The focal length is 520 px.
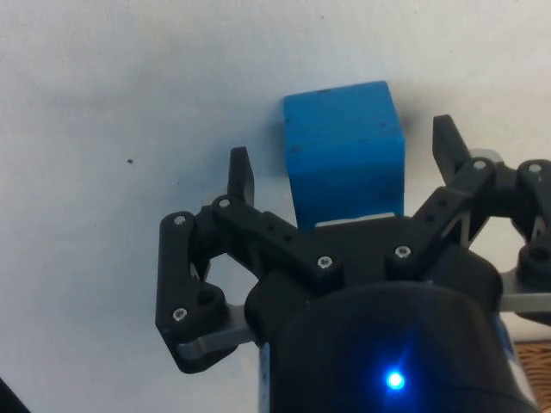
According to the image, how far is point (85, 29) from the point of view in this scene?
0.767 ft

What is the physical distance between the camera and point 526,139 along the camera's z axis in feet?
0.893

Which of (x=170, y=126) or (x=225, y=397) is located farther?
(x=225, y=397)

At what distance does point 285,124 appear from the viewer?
9.30 inches

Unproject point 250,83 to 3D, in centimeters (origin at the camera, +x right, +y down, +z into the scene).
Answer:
(-1.3, -6.3, 25.1)

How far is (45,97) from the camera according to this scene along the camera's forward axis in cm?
25.6

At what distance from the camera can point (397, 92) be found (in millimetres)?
254

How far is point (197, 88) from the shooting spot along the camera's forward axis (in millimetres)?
252

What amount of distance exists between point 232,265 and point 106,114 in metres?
0.122

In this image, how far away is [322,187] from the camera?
227 mm

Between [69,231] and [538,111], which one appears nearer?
[538,111]

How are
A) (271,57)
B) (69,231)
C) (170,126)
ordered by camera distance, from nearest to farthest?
1. (271,57)
2. (170,126)
3. (69,231)

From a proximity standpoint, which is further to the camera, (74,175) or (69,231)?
(69,231)

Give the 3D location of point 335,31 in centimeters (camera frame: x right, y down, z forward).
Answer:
(2.6, -8.2, 23.4)

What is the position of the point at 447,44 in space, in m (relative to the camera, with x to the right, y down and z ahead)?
(0.077, -0.078, 0.239)

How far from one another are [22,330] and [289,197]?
8.87 inches

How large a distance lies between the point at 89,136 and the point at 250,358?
0.213 m

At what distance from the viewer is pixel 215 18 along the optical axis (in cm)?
23.0

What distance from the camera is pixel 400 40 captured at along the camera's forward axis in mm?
237

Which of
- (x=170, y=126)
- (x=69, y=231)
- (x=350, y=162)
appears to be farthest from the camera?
(x=69, y=231)

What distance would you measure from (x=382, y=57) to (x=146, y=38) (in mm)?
107

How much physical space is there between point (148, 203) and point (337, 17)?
14.6cm

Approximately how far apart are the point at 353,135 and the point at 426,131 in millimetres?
66
